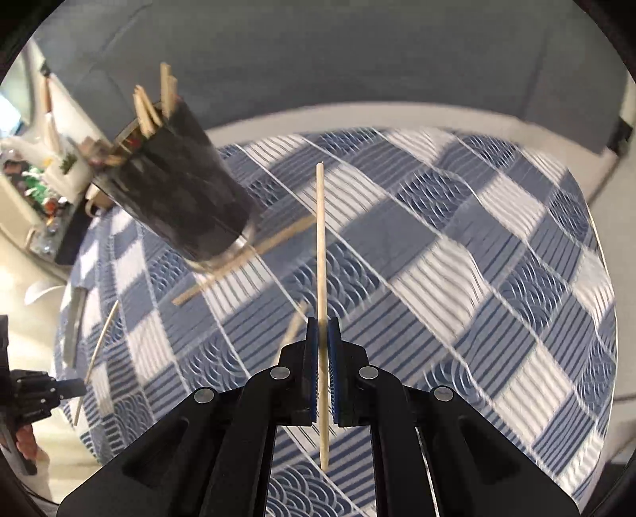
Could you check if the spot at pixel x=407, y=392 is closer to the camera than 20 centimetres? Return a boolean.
True
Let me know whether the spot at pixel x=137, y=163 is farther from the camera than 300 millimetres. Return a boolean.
False
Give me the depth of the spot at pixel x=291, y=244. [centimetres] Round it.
25 centimetres.
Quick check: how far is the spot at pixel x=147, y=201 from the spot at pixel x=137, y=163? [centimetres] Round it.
4 centimetres.
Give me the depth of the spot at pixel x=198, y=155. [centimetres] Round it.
17 centimetres.
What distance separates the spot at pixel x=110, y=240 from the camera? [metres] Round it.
0.35 metres.
